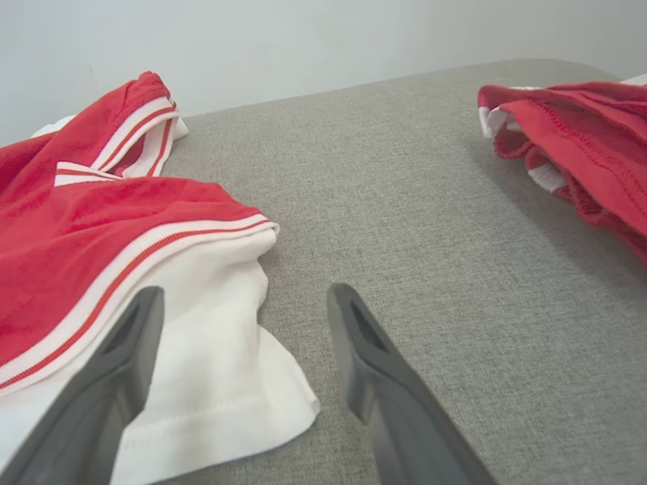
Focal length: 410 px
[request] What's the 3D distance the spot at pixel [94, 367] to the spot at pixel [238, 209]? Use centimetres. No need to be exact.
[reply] Estimated: 12 centimetres.
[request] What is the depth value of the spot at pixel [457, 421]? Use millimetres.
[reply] Around 141 millimetres.
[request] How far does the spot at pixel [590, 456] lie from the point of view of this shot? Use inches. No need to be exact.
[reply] I'd estimate 5 inches.
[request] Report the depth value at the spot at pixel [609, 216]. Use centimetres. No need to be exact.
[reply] Approximately 19 centimetres.
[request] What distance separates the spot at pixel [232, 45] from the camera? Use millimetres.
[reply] 524 millimetres, roughly.
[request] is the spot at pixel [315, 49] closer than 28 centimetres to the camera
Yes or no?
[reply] No.
